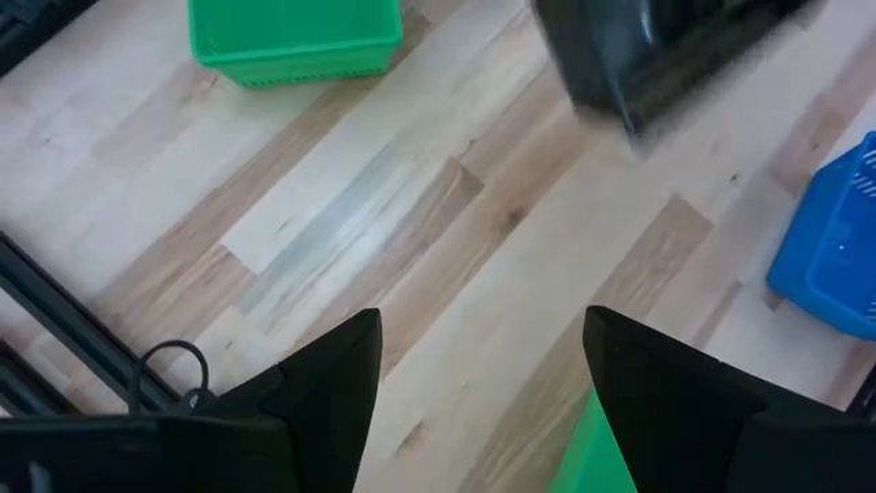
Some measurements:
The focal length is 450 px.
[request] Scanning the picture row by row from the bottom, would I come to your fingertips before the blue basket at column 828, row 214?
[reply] Yes.
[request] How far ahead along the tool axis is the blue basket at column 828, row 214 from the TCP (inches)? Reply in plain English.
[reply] Looking down the gripper's axis, the fingertips are behind the blue basket at column 828, row 214 by 10.2 inches.
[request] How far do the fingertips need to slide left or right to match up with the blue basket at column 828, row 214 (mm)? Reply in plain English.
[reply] The TCP must translate sideways to align with the blue basket at column 828, row 214, by 310 millimeters right.
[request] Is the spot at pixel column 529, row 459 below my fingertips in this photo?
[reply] Yes.
